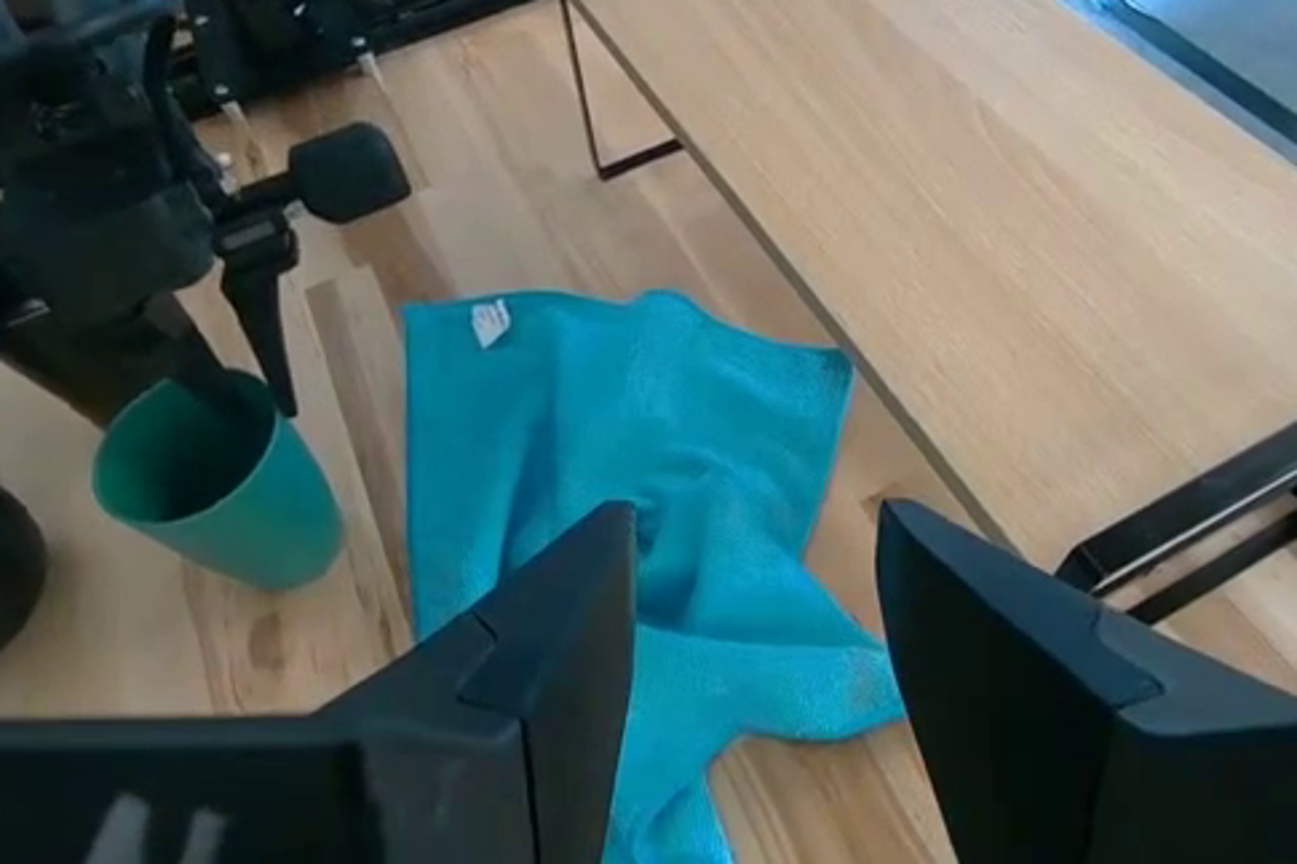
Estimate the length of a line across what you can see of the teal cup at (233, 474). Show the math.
Physical size ≈ 11.2 cm
Edges: (120, 412), (340, 533)
Size in the image = √((340 - 120)² + (533 - 412)²) = 251 px
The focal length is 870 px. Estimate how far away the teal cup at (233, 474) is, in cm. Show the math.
Depth = focal length · physical size / size in the image = 870 · 11.2 / 251 = 38.8 cm
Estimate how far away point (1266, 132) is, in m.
1.898
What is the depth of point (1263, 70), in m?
2.013
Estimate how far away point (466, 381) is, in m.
0.496
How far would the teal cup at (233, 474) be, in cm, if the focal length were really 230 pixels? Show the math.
Depth = focal length · physical size / size in the image = 230 · 11.2 / 251 = 10.3 cm
